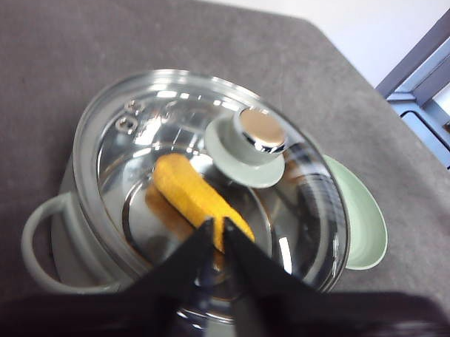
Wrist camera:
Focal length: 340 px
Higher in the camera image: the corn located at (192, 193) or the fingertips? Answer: the corn located at (192, 193)
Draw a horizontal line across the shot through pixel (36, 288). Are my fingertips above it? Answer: yes
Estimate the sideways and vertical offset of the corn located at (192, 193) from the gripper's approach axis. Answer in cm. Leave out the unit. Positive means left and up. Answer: (2.7, -7.4)
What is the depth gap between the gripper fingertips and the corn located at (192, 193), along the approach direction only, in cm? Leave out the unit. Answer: 18.9
